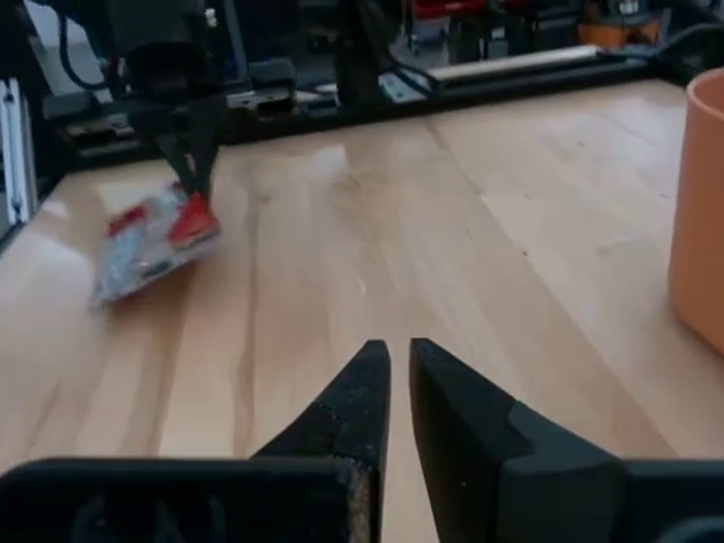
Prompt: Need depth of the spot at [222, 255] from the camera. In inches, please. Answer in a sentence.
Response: The range from the camera to the spot at [222, 255] is 14.7 in.

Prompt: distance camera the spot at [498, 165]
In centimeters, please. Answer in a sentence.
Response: The camera is separated from the spot at [498, 165] by 44.7 cm.

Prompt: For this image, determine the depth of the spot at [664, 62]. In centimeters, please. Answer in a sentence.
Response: The distance between the lens and the spot at [664, 62] is 57.8 cm.

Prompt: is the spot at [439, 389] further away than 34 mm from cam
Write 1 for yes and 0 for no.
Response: 1

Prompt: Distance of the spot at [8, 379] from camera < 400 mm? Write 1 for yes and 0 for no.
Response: 1

